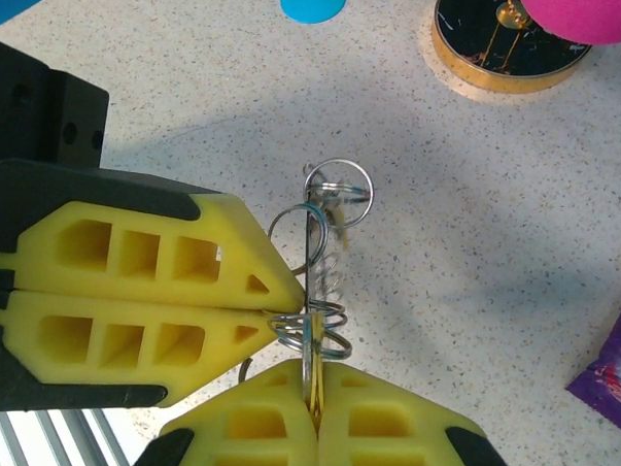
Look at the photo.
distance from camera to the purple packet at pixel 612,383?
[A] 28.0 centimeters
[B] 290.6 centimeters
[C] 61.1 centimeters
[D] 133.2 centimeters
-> [A] 28.0 centimeters
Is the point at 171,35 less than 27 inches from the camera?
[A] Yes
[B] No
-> [A] Yes
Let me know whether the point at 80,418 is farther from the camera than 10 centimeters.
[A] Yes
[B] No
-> [A] Yes
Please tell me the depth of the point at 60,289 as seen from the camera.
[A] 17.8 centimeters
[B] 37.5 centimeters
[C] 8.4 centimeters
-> [C] 8.4 centimeters
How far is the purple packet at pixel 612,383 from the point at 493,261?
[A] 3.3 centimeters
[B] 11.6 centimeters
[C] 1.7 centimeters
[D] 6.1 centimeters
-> [B] 11.6 centimeters
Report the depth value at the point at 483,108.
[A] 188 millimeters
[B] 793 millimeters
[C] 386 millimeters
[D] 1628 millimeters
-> [C] 386 millimeters
